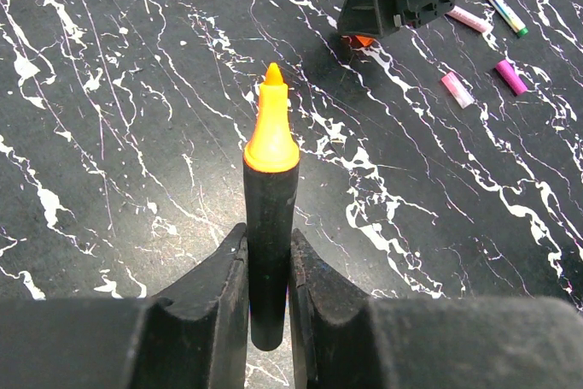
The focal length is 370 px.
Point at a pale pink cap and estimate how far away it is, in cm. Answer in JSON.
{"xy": [457, 88], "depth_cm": 37.6}
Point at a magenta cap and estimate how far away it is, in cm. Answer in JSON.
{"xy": [511, 76], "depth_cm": 40.1}
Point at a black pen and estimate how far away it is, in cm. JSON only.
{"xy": [270, 238], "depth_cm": 11.5}
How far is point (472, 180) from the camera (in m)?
0.357
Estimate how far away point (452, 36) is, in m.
0.408
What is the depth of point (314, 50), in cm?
35.2
